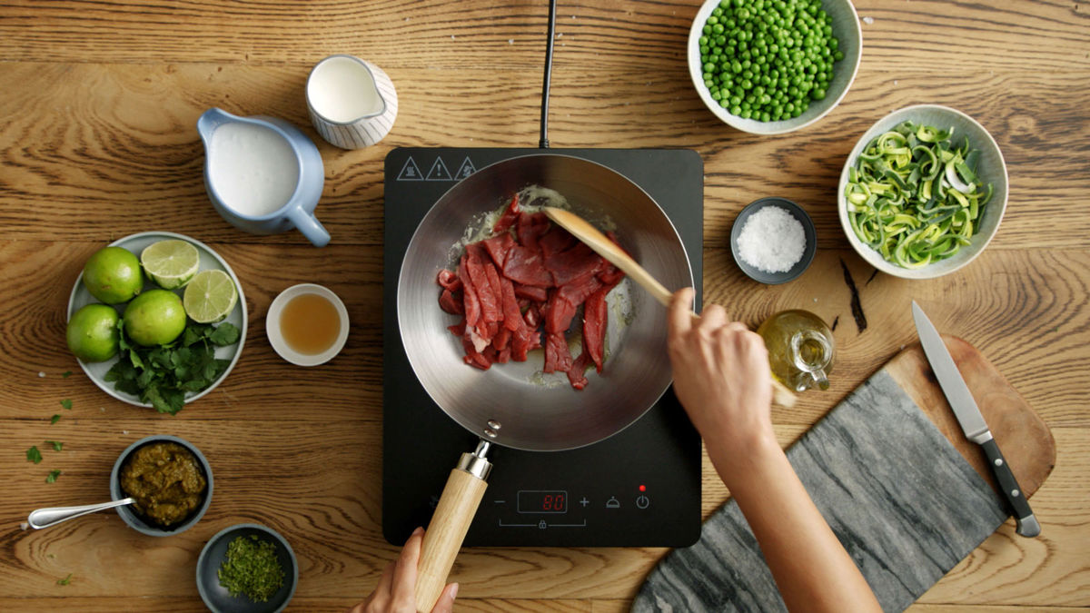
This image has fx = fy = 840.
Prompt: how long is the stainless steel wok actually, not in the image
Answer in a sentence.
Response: Tip to tip, the stainless steel wok measures about 40.2 cm.

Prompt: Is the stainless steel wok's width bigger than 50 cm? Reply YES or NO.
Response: NO

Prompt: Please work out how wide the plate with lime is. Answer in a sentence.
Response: The width across the plate with lime works out to 16.0 cm.

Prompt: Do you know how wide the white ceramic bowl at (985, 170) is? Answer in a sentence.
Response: The span of the white ceramic bowl at (985, 170) from edge to edge is 14.7 cm.

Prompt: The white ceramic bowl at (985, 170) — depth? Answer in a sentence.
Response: Measured from the camera, the white ceramic bowl at (985, 170) is 76.0 cm away.

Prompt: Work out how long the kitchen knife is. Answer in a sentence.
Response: From one end to the other, the kitchen knife is roughly 24.1 cm.

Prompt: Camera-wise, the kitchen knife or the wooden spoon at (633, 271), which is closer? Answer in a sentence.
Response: Between the wooden spoon at (633, 271) and the kitchen knife, the nearer to the camera turns out to be the wooden spoon.

